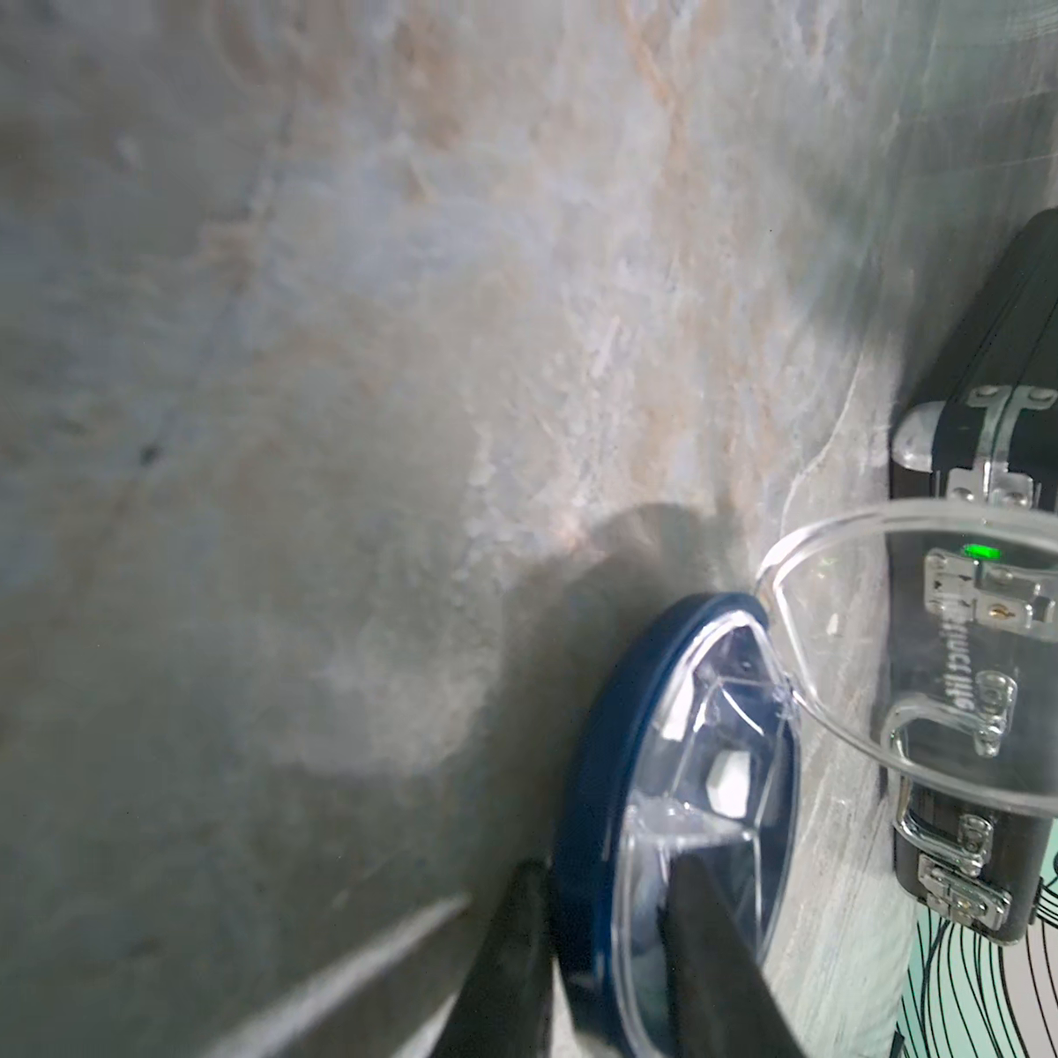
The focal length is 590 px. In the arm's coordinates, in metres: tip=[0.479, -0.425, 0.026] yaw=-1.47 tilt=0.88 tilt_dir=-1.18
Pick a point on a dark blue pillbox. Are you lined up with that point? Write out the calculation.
Dark blue pillbox: at (596, 779)
Spot straight below the gripper: (608, 871)
Gap right in the picture: about -0.002 m
Gap up in the picture: about 0.016 m
Picture right, in the arm's axes = (cos(yaw), sin(yaw)) = (cos(-1.47), sin(-1.47)) = (0.101, -0.995)
Picture up, in the arm's axes = (-sin(yaw), cos(yaw)) = (0.995, 0.101)
Move = gap right * picture right + gap up * picture up = -0.002 * (0.101, -0.995) + 0.016 * (0.995, 0.101) = (0.016, 0.004) m
Goal = tip + move = (0.479, -0.425) + (0.016, 0.004) = (0.495, -0.421) m
Distance to move = sqrt(0.016^2 + 0.004^2) = 0.016 m
Lined up (within 0.02 m)? 0.016 < 0.02, so yes
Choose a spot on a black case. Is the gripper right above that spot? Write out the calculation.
Black case: at (1054, 321)
Spot straight below the gripper: (608, 871)
Gap right in the picture: about 0.205 m
Gap up in the picture: about 0.090 m
Picture right, in the arm's axes = (cos(yaw), sin(yaw)) = (cos(-1.47), sin(-1.47)) = (0.101, -0.995)
Picture up, in the arm's axes = (-sin(yaw), cos(yaw)) = (0.995, 0.101)
Move = gap right * picture right + gap up * picture up = 0.205 * (0.101, -0.995) + 0.090 * (0.995, 0.101) = (0.110, -0.195) m
Goal = tip + move = (0.479, -0.425) + (0.110, -0.195) = (0.589, -0.620) m
Distance to move = sqrt(0.110^2 + (-0.195)^2) = 0.224 m
Lined up (within 0.02 m)? 0.224 >= 0.02, so no
